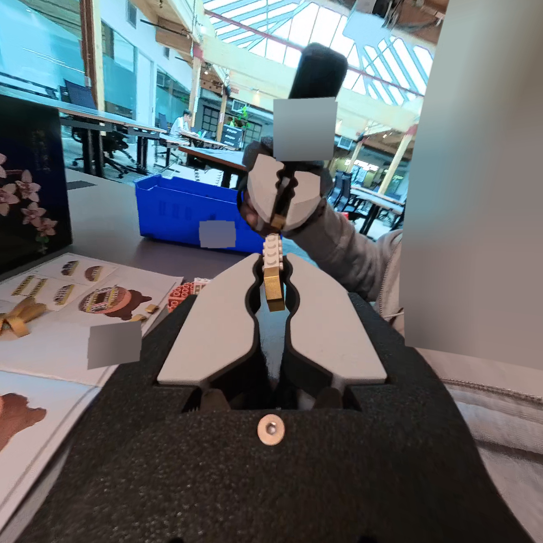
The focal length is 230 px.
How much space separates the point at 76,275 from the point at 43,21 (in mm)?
5885

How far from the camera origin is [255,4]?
463.0 cm

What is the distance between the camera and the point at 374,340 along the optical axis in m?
0.074

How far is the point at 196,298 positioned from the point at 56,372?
0.650 feet

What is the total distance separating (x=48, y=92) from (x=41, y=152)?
17.803 feet

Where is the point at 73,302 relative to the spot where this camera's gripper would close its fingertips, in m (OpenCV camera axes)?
(-0.232, 0.045, 0.122)

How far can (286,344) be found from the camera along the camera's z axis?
0.241ft

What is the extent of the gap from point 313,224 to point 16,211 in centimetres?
36.2

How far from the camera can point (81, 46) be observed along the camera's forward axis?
314.9 cm

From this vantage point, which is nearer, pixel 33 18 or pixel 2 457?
pixel 2 457

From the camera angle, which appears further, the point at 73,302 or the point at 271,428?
the point at 73,302

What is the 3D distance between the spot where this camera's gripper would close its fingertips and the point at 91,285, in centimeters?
28.4

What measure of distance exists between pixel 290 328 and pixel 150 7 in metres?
7.820

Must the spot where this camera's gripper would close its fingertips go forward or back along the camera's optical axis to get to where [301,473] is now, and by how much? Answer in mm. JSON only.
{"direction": "back", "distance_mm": 101}

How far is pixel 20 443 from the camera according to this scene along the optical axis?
14.7cm

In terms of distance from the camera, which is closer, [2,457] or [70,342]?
[2,457]

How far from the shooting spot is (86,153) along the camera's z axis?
264.6cm

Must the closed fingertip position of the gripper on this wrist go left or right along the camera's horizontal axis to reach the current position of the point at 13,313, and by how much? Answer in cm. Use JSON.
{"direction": "left", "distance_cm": 25.6}

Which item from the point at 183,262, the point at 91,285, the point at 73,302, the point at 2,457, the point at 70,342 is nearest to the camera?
the point at 2,457

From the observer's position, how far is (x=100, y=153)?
2.781 meters

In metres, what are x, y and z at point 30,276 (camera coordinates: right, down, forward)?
(-0.298, 0.006, 0.282)

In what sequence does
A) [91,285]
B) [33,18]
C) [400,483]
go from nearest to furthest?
[400,483] < [91,285] < [33,18]

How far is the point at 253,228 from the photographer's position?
24.6cm

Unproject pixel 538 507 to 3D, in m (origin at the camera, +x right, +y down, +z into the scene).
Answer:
(0.144, 0.128, 0.123)

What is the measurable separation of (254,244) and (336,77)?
13.01 inches

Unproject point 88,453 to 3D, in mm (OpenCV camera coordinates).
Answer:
(-40, 40, 50)

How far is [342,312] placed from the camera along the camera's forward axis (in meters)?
0.085
